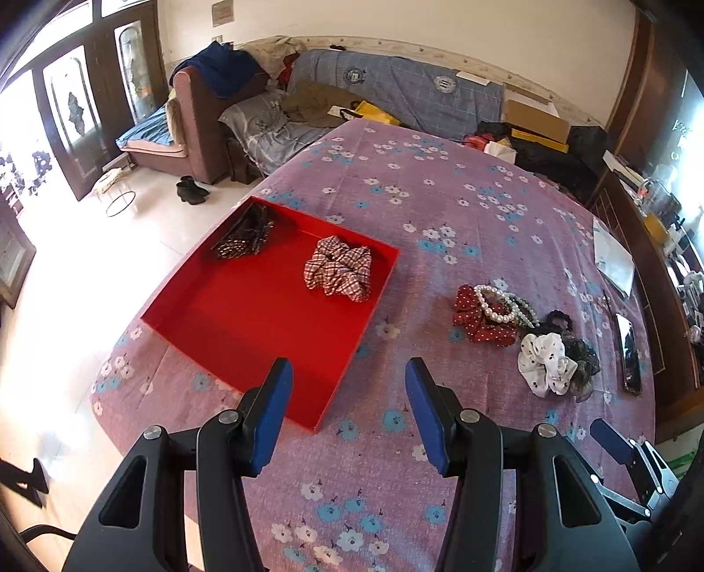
Question: Now find how far the red tray at (246, 326) is from point (138, 258). Round it.
Answer: approx 163 cm

Question: Can you tell how far point (419, 298) is from the camera? Round it.
Answer: Maybe 34 cm.

Question: Tell me how far into the scene the red tray at (246, 326) sits, measured from the camera. Round it.
Answer: The camera is 29 cm from the red tray at (246, 326).

Question: Distance between point (419, 298) and point (549, 376) please
Round it.
Answer: 20 cm

Question: What's the distance to point (353, 255) from the camera position? Round it.
Answer: I'd estimate 32 cm.

